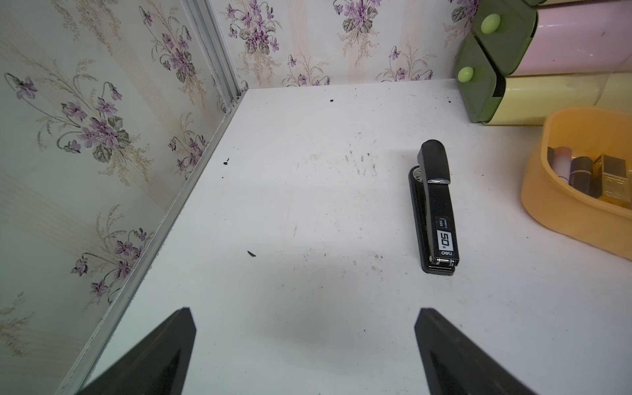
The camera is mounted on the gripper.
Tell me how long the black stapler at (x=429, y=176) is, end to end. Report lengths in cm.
About 14.9 centimeters.
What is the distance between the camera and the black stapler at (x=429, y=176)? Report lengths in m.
About 0.257 meters from the camera.
